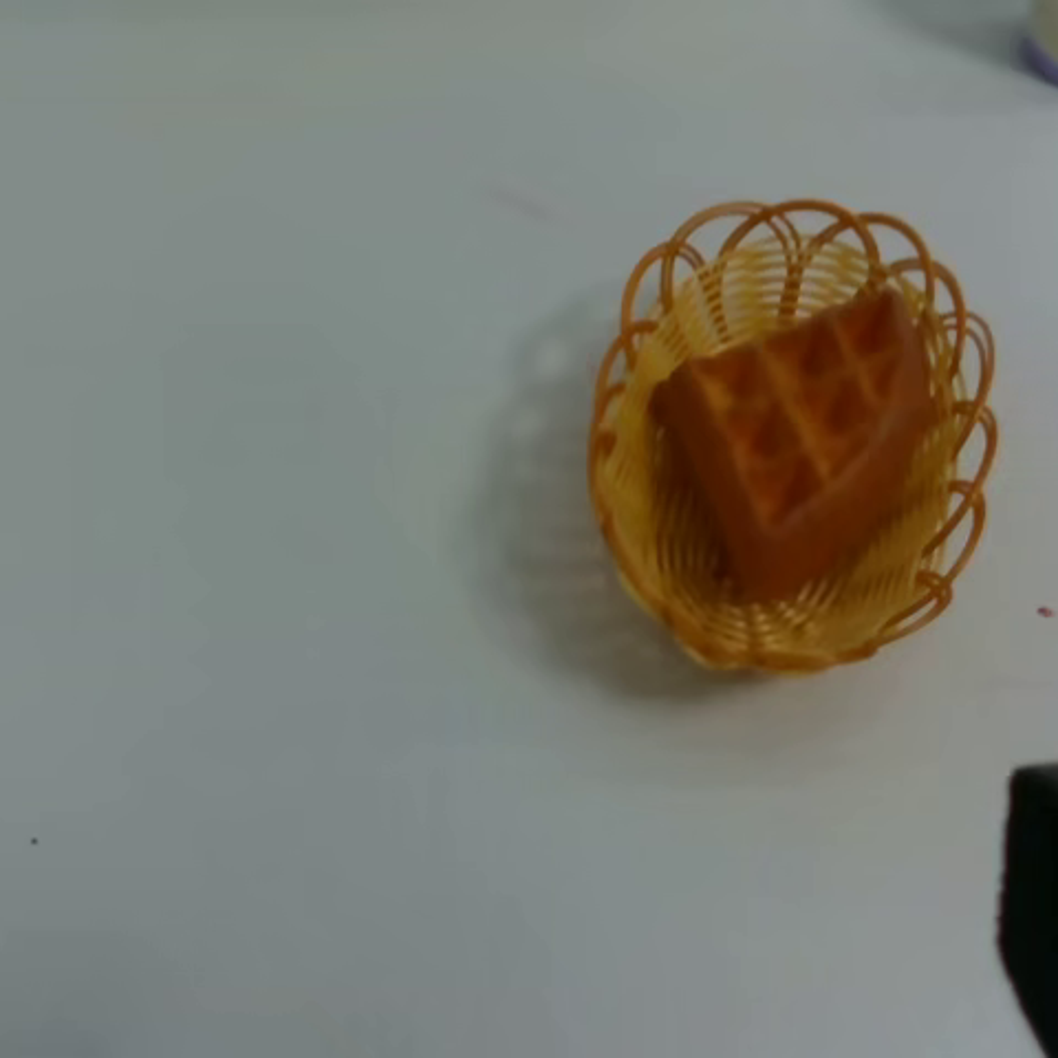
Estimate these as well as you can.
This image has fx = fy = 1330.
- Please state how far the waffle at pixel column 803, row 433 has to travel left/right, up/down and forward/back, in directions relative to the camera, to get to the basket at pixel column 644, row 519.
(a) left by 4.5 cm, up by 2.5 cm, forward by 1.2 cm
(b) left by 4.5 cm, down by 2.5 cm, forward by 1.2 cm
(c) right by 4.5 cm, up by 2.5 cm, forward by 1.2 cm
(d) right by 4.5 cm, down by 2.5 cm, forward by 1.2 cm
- (b)
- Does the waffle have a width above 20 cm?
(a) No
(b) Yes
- (a)
